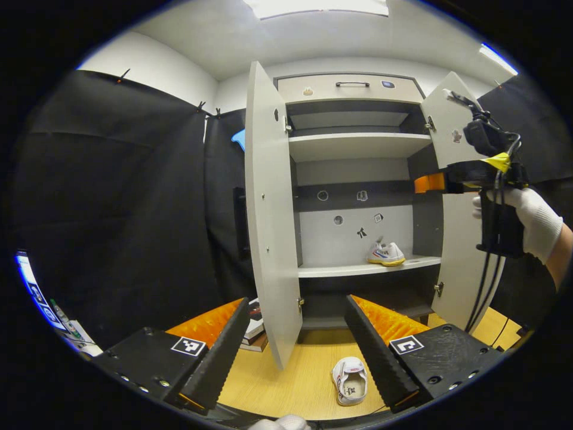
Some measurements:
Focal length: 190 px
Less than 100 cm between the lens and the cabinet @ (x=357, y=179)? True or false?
True

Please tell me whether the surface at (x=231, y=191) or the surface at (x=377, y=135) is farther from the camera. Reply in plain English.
The surface at (x=231, y=191), it's more distant.

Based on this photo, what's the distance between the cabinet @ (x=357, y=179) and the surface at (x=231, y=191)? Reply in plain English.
I'd say 64.5 cm.

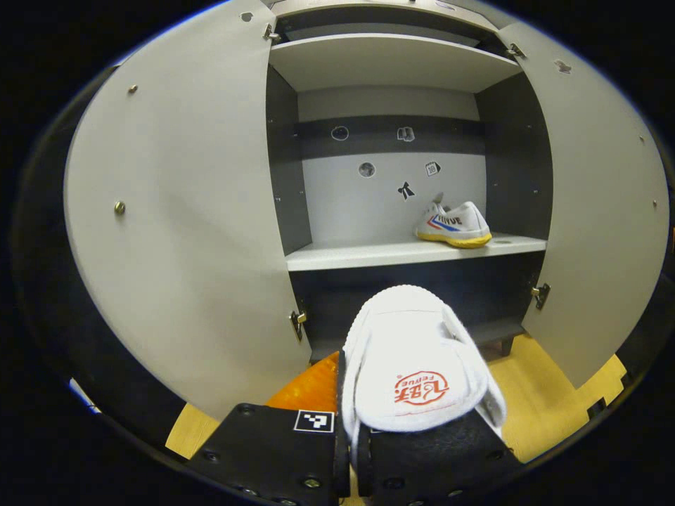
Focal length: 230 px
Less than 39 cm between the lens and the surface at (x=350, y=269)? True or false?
False

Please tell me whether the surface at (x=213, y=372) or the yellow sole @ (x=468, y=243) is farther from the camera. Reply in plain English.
The yellow sole @ (x=468, y=243), it's more distant.

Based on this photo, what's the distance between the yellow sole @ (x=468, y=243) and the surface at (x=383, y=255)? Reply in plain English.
I'd say 12.7 cm.

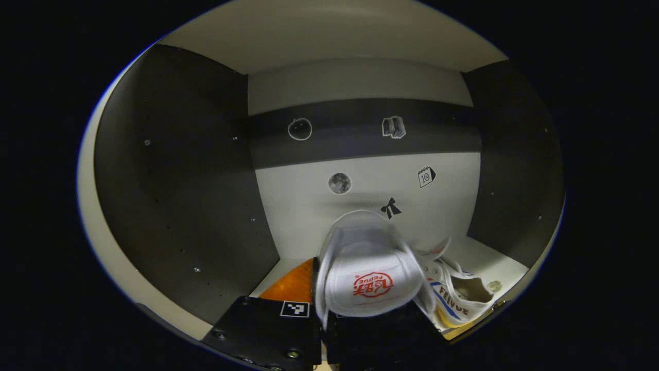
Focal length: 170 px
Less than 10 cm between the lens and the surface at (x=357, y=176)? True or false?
False

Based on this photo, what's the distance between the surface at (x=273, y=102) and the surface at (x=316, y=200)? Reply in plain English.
I'd say 21.1 cm.

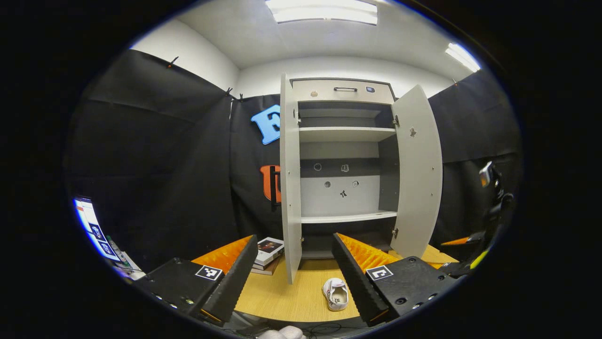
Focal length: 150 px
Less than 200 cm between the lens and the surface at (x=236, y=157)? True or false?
True

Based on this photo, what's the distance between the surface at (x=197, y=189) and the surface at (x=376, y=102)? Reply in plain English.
I'd say 107.4 cm.

